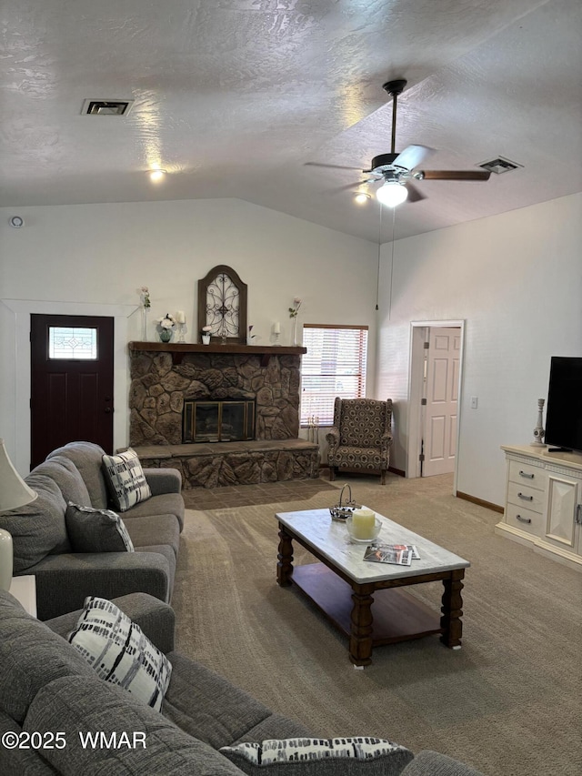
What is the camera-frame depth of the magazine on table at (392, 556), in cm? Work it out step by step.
Opposite edges: (364, 554), (420, 558)
Actual size parallel to the image plane ≈ 29.9 cm
Apparent size = √((420 − 364)² + (558 − 554)²) = 56 px
Focal length ≈ 580 px
Distance = focal length × actual size ÷ apparent size = 580 × 29.9 ÷ 56 = 309.7 cm
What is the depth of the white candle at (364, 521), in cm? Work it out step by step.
Opposite edges: (363, 507), (363, 539)
Actual size parallel to the image plane ≈ 18.2 cm
Apparent size = 539 − 507 = 32 px
Distance = focal length × actual size ÷ apparent size = 580 × 18.2 ÷ 32 = 329.9 cm
